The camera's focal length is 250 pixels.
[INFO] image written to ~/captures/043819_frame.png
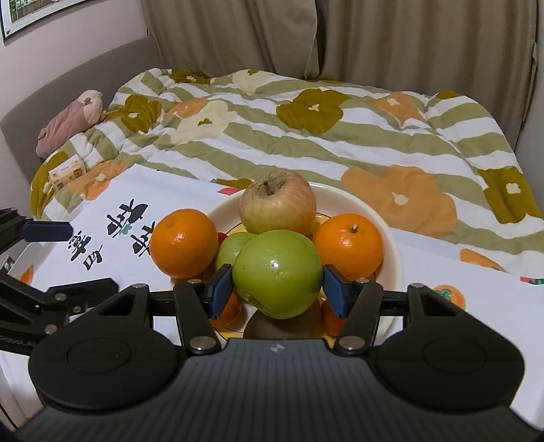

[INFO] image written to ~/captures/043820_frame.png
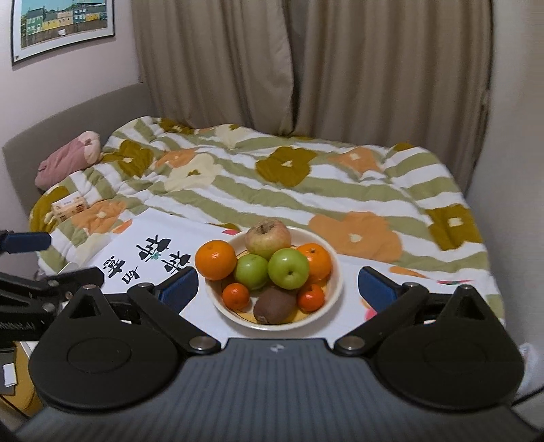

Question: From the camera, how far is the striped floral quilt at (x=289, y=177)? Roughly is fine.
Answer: around 97 cm

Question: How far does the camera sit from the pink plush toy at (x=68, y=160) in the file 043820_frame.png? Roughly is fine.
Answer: around 89 cm

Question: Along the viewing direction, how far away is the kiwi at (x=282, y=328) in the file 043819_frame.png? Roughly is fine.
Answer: around 16 cm

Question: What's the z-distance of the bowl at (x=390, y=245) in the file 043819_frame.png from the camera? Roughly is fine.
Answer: around 20 cm

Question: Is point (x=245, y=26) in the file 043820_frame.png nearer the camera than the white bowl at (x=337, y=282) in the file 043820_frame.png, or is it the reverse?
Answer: the white bowl at (x=337, y=282) in the file 043820_frame.png

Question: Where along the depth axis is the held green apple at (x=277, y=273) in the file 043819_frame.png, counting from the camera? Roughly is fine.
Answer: around 12 cm

